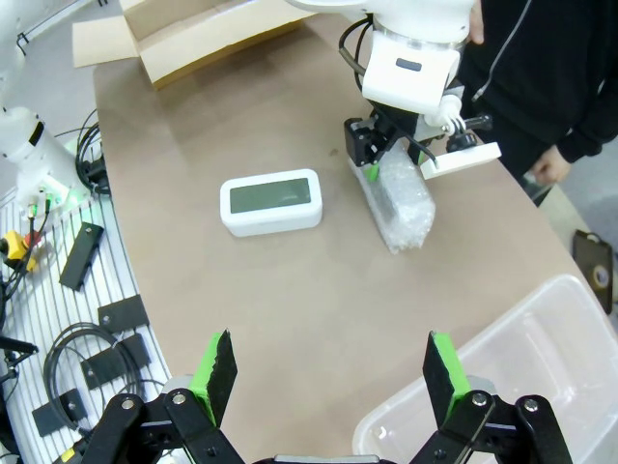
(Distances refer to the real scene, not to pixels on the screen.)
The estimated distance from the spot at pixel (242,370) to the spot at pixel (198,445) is 32.2 centimeters.
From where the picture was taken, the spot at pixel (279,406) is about 35.9 centimeters away.
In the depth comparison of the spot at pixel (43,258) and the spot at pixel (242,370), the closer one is the spot at pixel (242,370).
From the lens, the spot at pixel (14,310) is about 58.7 centimeters away.
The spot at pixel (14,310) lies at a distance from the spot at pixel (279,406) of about 65.3 centimeters.
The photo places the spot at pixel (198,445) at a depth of 7.6 centimeters.
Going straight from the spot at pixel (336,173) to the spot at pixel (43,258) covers 64.4 centimeters.
